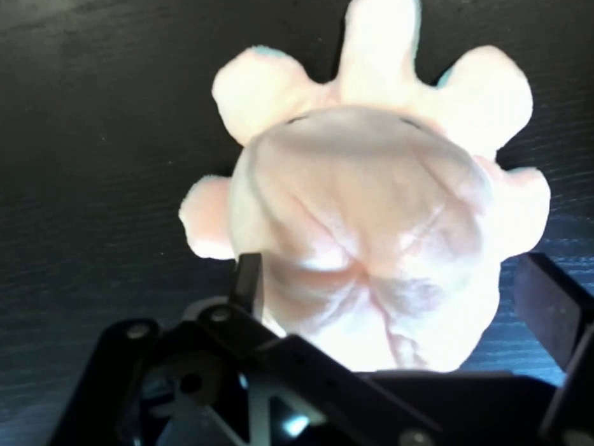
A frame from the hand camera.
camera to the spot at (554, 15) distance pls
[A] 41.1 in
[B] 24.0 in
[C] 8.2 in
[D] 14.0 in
[C] 8.2 in
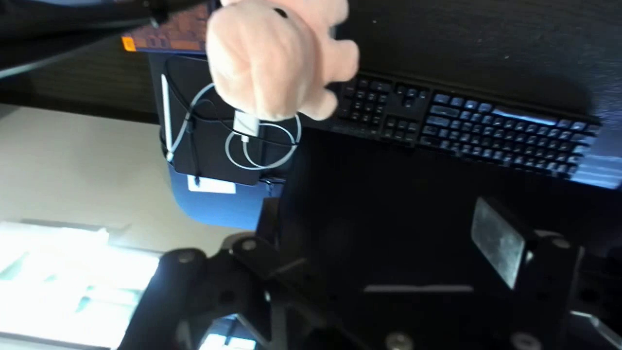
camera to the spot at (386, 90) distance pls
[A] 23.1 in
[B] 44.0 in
[A] 23.1 in
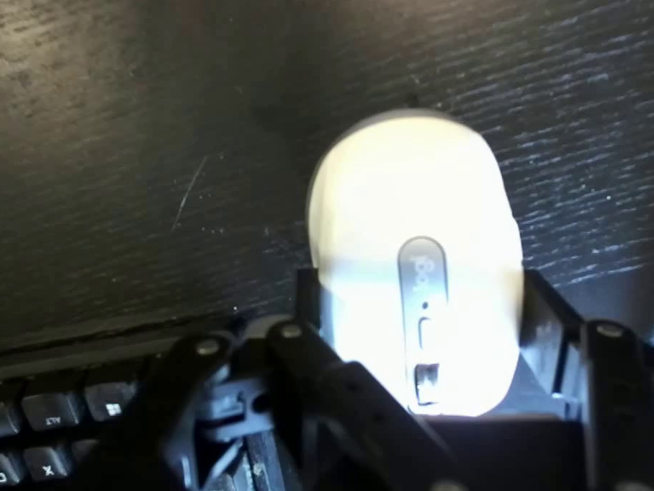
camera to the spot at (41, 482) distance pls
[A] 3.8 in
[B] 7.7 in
[B] 7.7 in
